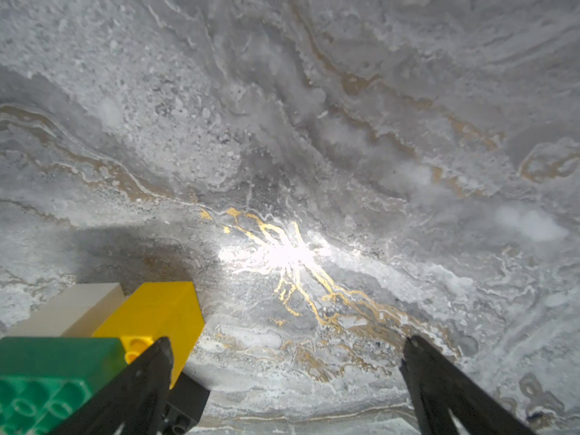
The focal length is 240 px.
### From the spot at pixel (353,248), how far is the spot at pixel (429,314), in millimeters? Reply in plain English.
A string stretched from the spot at pixel (353,248) to the spot at pixel (429,314) would measure 57 millimeters.

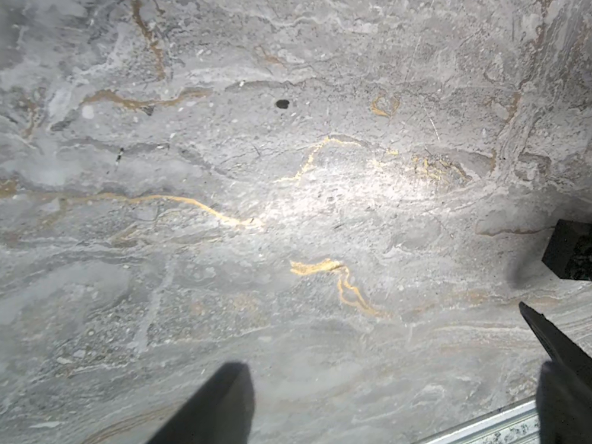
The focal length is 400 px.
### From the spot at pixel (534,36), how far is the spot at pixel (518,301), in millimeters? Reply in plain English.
A string stretched from the spot at pixel (534,36) to the spot at pixel (518,301) would measure 170 millimeters.

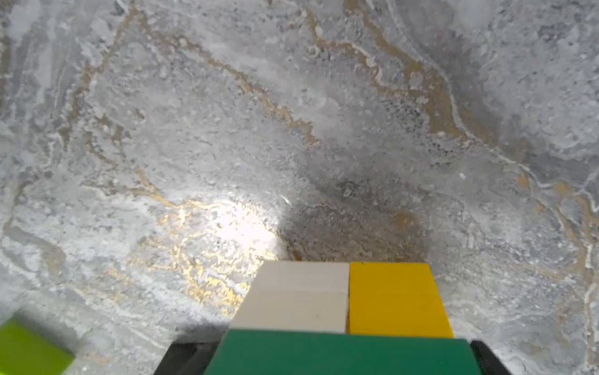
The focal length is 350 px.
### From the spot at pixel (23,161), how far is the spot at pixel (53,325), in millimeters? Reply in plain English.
A string stretched from the spot at pixel (23,161) to the spot at pixel (53,325) would measure 69 millimeters.

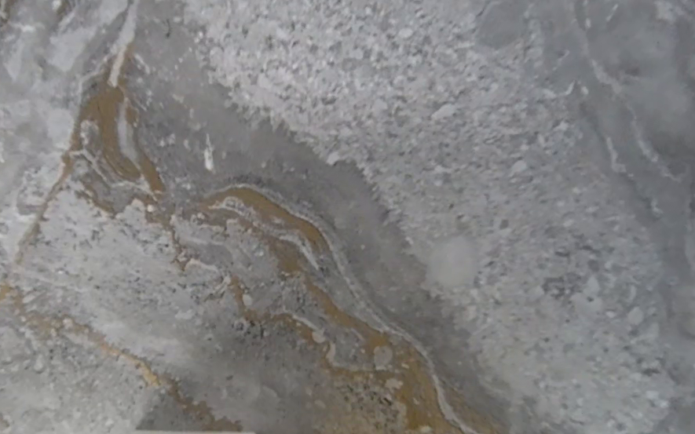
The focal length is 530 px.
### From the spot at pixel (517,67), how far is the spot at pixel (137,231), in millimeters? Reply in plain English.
A string stretched from the spot at pixel (517,67) to the spot at pixel (137,231) would measure 93 millimeters.

